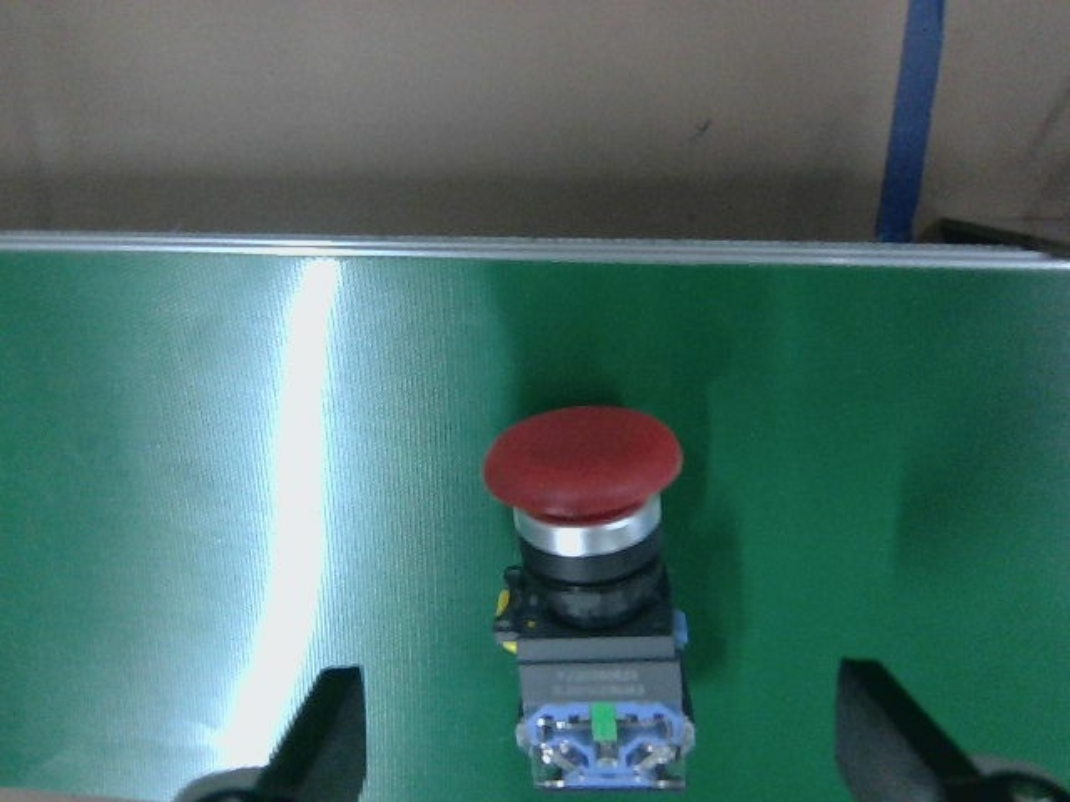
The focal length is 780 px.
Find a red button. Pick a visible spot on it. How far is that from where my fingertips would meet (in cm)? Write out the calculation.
Where the fingertips would meet: at (595, 680), depth ≈ 16.0 cm
Red button: at (577, 463), depth ≈ 14.6 cm
Forward = object depth - fingertip depth = 14.6 - 16.0 = -1.4 cm
Right of the fingertips ≈ -0.4 cm
Down from the fingertips ≈ -4.6 cm
Total distance = sqrt(forward^2 + right^2 + down^2) = sqrt((-1.4)^2 + (-0.4)^2 + (-4.6)^2) = 4.8 cm
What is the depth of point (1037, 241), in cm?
16.9
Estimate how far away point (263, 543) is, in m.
0.187
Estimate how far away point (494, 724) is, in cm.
19.6
